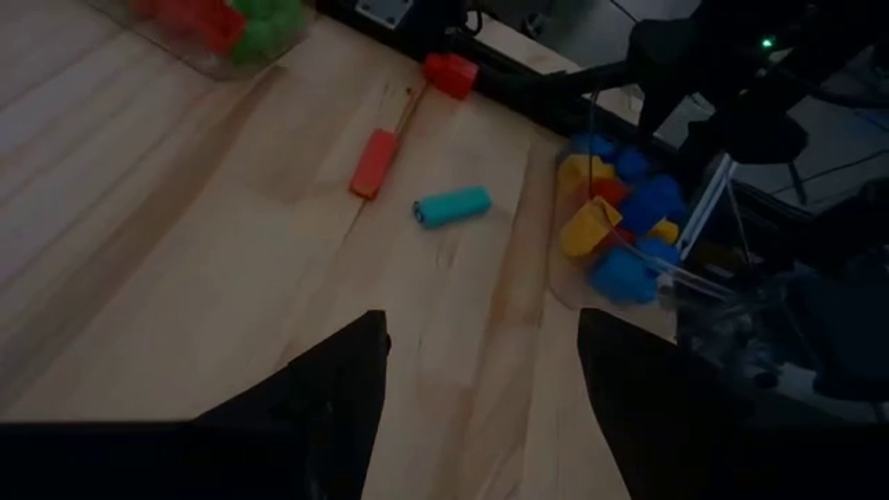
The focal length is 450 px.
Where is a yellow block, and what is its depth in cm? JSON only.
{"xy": [585, 231], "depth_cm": 41.9}
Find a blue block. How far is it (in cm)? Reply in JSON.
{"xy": [631, 165], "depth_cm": 49.2}
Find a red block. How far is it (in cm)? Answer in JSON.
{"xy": [381, 147], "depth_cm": 42.1}
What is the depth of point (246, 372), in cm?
28.8
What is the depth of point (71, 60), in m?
0.361
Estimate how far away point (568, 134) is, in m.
0.561
